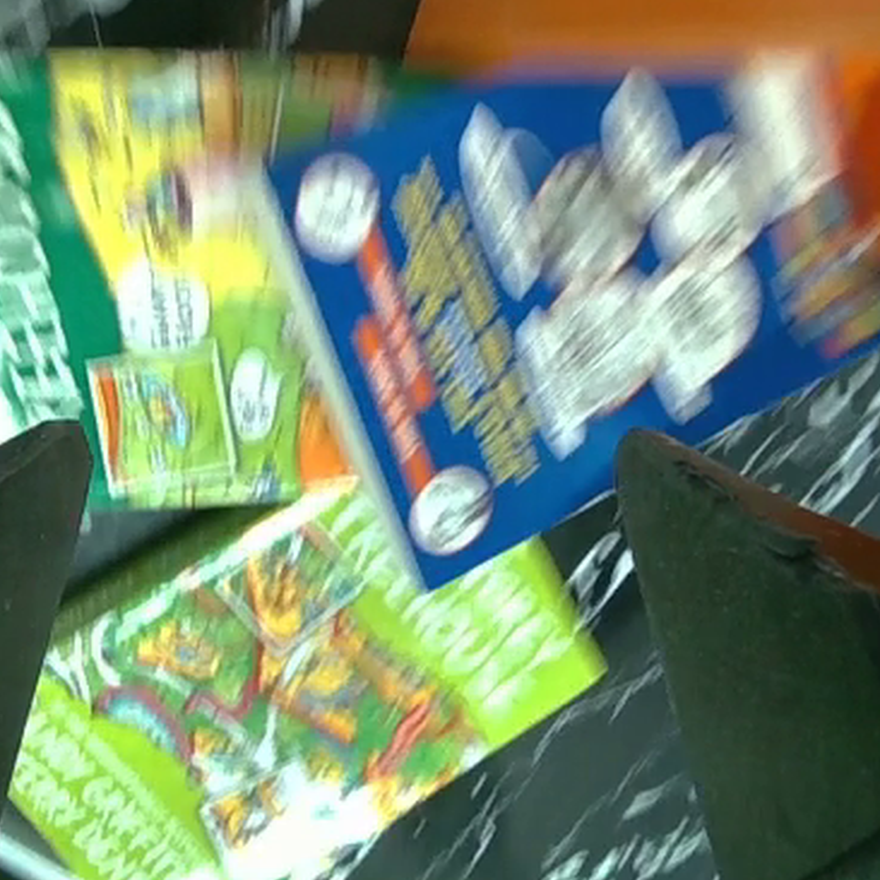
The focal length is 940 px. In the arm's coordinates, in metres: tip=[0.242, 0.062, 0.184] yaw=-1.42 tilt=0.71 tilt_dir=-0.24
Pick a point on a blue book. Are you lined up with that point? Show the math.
Blue book: at (542, 265)
Going straight down, the gripper lands at: (205, 290)
Gap right in the picture ≈ 0.096 m
Gap up in the picture ≈ 0.009 m
Picture right, in the arm's axes = (cos(yaw), sin(yaw)) = (cos(-1.42), sin(-1.42)) = (0.150, -0.989)
Picture up, in the arm's axes = (-sin(yaw), cos(yaw)) = (0.989, 0.150)
Move = gap right × picture right + gap up × picture up = 0.096 × (0.150, -0.989) + 0.009 × (0.989, 0.150) = (0.023, -0.094) m
New position = tip + move = (0.242, 0.062) + (0.023, -0.094) = (0.265, -0.032) m
Distance to move = √(0.023² + (-0.094)²) = 0.097 m
Lined up (within 0.02 m)? 0.097 ≥ 0.02, so no
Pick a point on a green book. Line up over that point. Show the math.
Green book: at (253, 698)
Going straight down, the gripper lands at: (205, 290)
Gap right in the picture ≈ 0.015 m
Gap up in the picture ≈ -0.148 m
Picture right, in the arm's axes = (cos(yaw), sin(yaw)) = (cos(-1.42), sin(-1.42)) = (0.150, -0.989)
Picture up, in the arm's axes = (-sin(yaw), cos(yaw)) = (0.989, 0.150)
Move = gap right × picture right + gap up × picture up = 0.015 × (0.150, -0.989) + (-0.148) × (0.989, 0.150) = (-0.144, -0.037) m
New position = tip + move = (0.242, 0.062) + (-0.144, -0.037) = (0.098, 0.025) m
Distance to move = √((-0.144)² + (-0.037)²) = 0.149 m
Lined up to begin with (within 0.02 m)? 0.149 ≥ 0.02, so no
